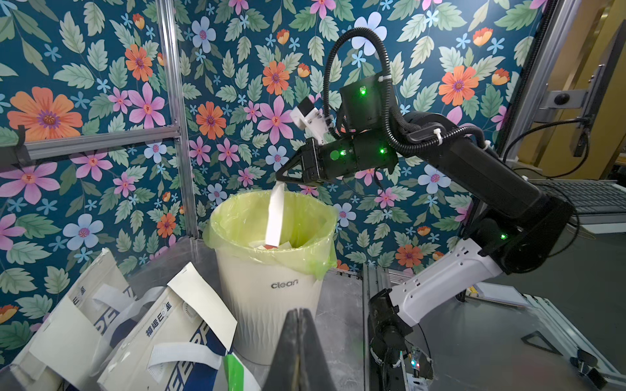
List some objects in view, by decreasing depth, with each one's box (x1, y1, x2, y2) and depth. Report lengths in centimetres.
green trash bag: [203, 190, 338, 280]; 55.9 cm
white trash bin: [203, 191, 338, 365]; 38.9 cm
white paper bag: [10, 248, 134, 391]; 35.5 cm
white paper bag: [98, 263, 236, 391]; 31.2 cm

